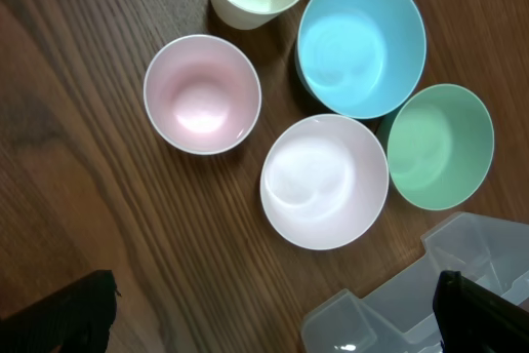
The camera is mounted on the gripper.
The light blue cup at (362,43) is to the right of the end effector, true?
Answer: yes
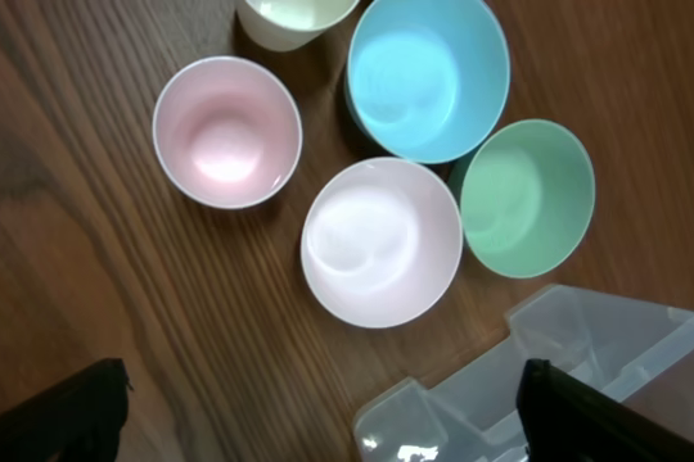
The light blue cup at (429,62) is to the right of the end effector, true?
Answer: yes
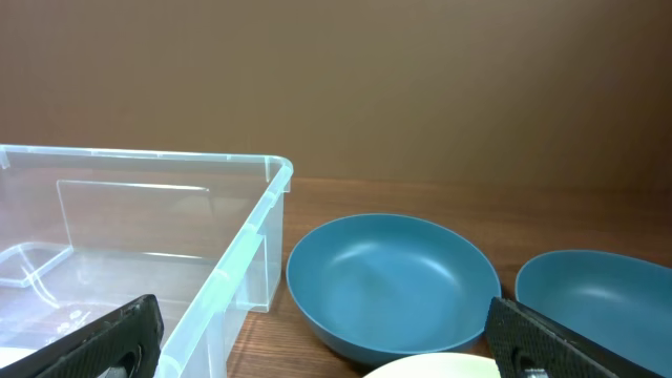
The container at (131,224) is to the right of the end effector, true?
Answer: no
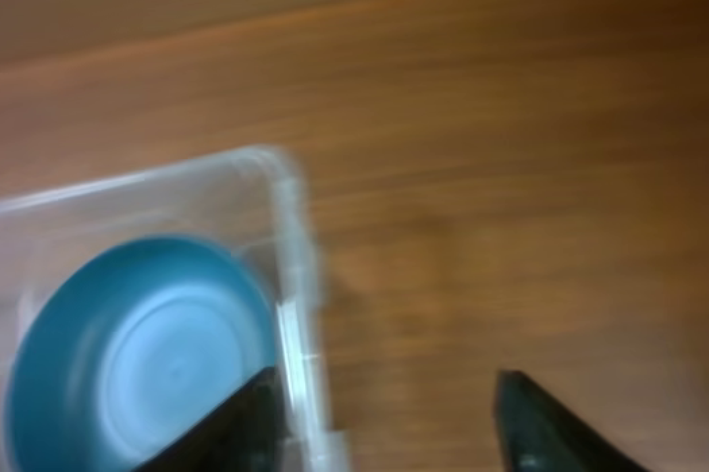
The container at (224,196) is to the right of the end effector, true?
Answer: no
